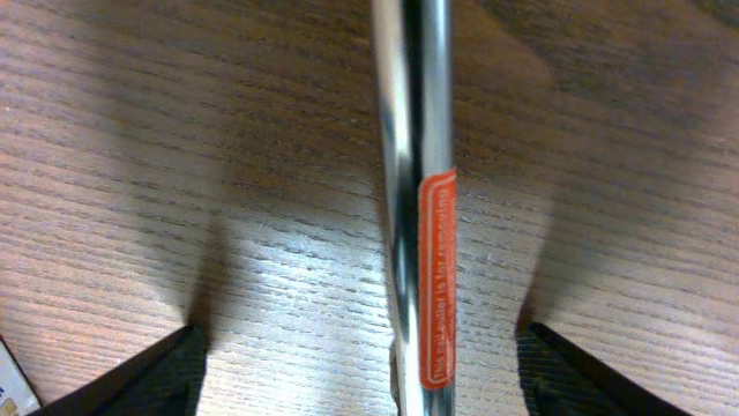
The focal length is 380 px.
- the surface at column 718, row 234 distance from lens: 8 centimetres
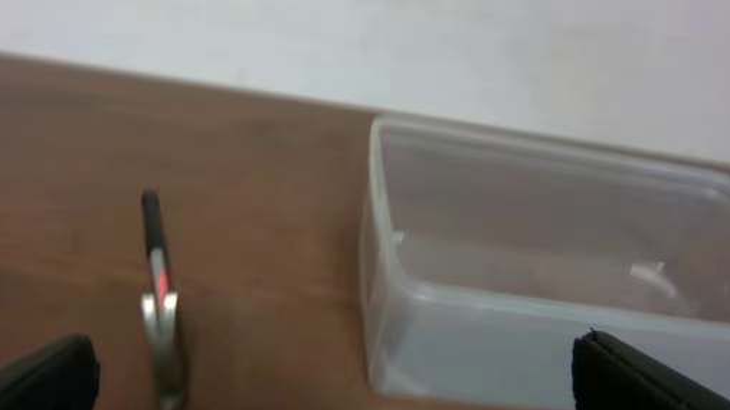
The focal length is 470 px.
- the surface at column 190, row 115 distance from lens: 50 centimetres
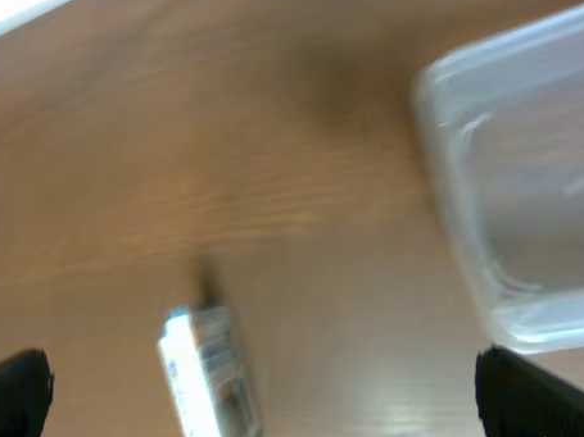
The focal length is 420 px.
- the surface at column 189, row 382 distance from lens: 32 centimetres
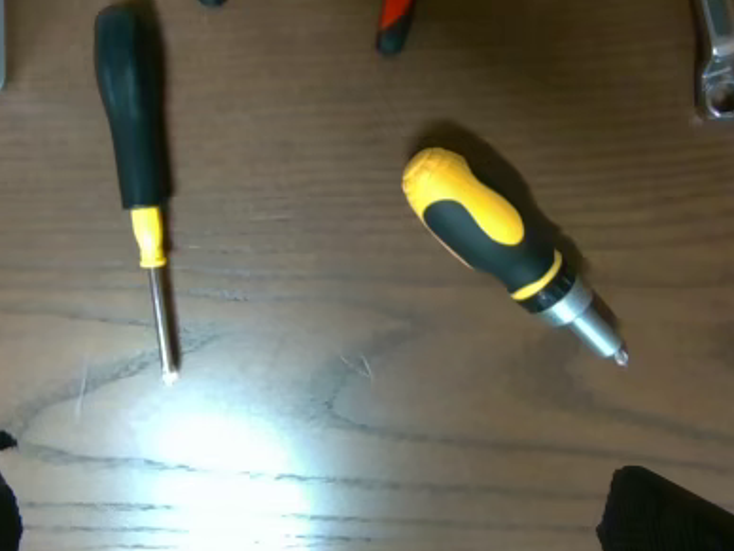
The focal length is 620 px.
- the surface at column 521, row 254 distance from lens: 23 centimetres
